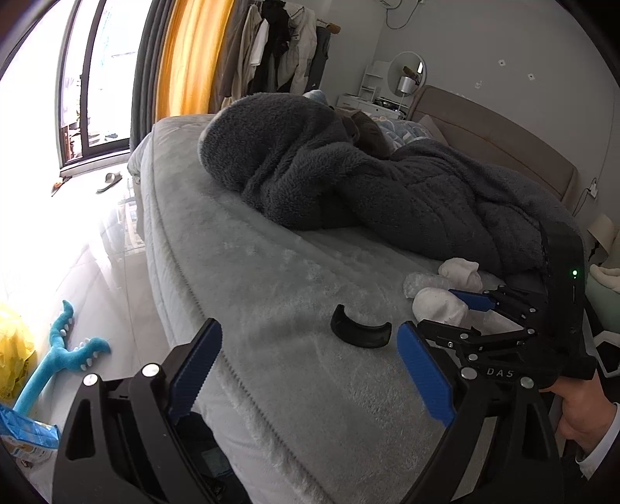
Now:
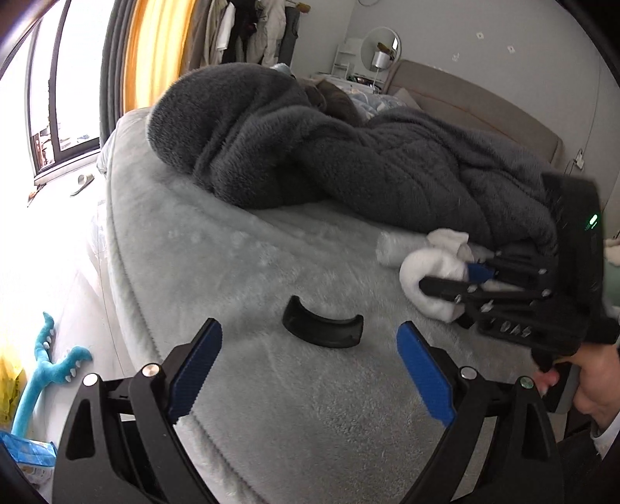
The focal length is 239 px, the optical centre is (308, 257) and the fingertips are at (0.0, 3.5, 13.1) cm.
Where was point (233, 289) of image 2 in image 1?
[286, 297]
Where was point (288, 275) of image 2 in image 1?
[331, 288]
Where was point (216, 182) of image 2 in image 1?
[267, 203]
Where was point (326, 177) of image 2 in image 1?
[362, 208]
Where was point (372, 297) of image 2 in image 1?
[396, 312]
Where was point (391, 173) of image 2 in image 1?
[416, 206]
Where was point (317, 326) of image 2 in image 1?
[354, 330]
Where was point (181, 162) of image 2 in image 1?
[232, 180]
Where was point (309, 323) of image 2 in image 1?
[349, 327]
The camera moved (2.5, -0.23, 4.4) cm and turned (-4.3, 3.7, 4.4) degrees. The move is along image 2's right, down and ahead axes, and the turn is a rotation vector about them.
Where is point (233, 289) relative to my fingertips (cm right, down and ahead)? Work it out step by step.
In image 1: (286, 297)
Lens distortion: too large to triangulate
Depth by eye ~ 17.2 cm
Right of the camera ~ -5.7 cm
Down from the camera ~ 2.4 cm
From the fingertips = (right, down, depth) - fingertips = (-5.7, 2.4, 17.2) - (0.0, 3.5, 13.1) = (-5.7, -1.1, 4.1) cm
Between the fingers? no
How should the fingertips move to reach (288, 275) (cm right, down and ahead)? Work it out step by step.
In image 1: (331, 288)
Lens distortion: small
Without the rotation = (331, 288) rotated by (4.3, -3.7, -4.4) degrees = (317, 269)
Shift in x = 317 - 288 = 29 px
Pixels from centre = 317 - 308 = 9 px
Depth = (focal length * move right - pixels from centre * move ahead) / shift = (239 * 2.5 - 9 * 4.4) / 29 = (597.5 - 39.6) / 29 = 557.9 / 29 = 19.2 cm
Right of the camera = (x - centre x) * depth / focal length = (288 - 308) * 19.2 / 239 = -1.6 cm
Down from the camera = (y - centre y) * depth / focal length = (275 - 257) * 19.2 / 239 = 1.4 cm
From the fingertips = (right, down, depth) - fingertips = (-1.6, 1.4, 19.2) - (0.0, 3.5, 13.1) = (-1.6, -2.1, 6.1) cm
Between the fingers? no
